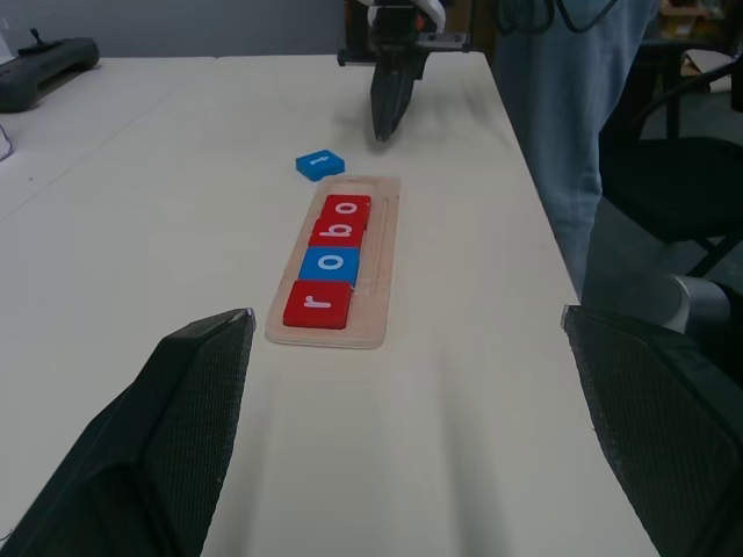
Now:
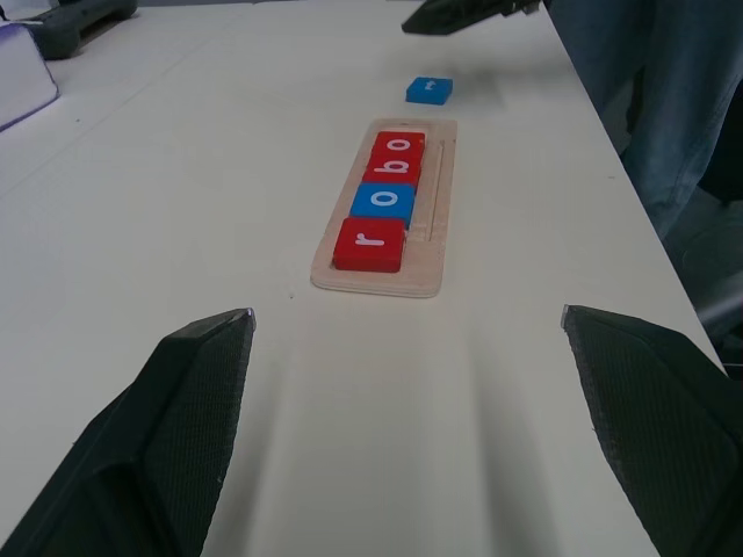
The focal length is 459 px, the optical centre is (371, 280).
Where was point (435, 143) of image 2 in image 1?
[380, 200]
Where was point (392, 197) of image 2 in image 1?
[338, 261]
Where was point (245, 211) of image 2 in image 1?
[203, 269]
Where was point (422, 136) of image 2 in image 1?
[367, 198]
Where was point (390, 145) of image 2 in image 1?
[338, 208]
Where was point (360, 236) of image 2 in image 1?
[308, 298]
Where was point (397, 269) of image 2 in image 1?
[344, 326]
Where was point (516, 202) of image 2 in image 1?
[453, 255]
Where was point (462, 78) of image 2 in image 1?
[406, 135]
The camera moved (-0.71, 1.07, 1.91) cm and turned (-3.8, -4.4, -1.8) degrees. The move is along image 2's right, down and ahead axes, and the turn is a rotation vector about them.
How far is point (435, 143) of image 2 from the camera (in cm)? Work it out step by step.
Same point in image 1: (380, 200)
Lens distortion: small
Corrected for the turn = (380, 200) rotated by (3.8, 4.4, 1.8) degrees = (419, 169)
Shift in y = 169 - 143 = 26 px
Pixels from centre = 169 - 280 = -111 px
Depth = (focal length * move down - pixels from centre * move ahead) / shift = (459 * 1.07 - (-111) * 1.91) / 26 = (491.13 - (-212.01)) / 26 = 703.14 / 26 = 27.0 cm
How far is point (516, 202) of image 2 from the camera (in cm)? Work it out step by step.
Same point in image 1: (453, 255)
Lens distortion: small
Corrected for the turn = (453, 255) rotated by (3.8, 4.4, 1.8) degrees = (492, 227)
Shift in y = 227 - 202 = 25 px
Pixels from centre = 227 - 280 = -53 px
Depth = (focal length * move down - pixels from centre * move ahead) / shift = (459 * 1.07 - (-53) * 1.91) / 25 = (491.13 - (-101.23)) / 25 = 592.36 / 25 = 23.7 cm
